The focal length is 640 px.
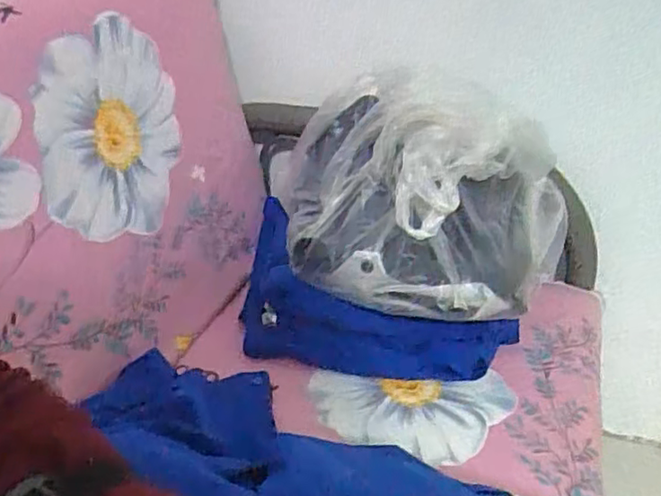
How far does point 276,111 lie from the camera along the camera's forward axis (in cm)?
103.1

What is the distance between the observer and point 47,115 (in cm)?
63.1

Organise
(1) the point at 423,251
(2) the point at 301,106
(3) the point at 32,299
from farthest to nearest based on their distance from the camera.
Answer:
(2) the point at 301,106, (1) the point at 423,251, (3) the point at 32,299

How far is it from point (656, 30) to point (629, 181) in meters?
0.239

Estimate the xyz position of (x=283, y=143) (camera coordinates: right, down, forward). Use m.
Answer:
(-0.076, -0.170, 1.042)

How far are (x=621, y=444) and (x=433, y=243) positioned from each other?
704 mm

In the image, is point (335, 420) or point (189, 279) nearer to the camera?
point (335, 420)

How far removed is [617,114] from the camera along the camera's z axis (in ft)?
2.718

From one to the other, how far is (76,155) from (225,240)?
28.7cm

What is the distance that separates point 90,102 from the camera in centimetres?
68.1

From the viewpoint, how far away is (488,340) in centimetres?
76.6

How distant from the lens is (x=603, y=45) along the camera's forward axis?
75.2cm

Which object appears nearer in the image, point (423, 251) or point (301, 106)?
point (423, 251)

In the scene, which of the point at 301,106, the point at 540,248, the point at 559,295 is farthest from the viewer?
the point at 301,106

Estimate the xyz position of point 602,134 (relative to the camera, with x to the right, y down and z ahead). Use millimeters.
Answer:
(364, -152, 860)

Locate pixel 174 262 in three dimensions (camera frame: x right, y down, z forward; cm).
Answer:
(-19.8, 1.9, 81.8)

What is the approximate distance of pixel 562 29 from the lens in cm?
73.9

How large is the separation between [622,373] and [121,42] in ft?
3.089

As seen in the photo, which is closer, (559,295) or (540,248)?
(540,248)

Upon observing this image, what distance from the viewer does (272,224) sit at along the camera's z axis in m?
0.999

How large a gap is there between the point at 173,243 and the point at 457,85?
15.57 inches

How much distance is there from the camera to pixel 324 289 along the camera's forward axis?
0.776 meters

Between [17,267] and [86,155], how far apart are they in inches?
5.91
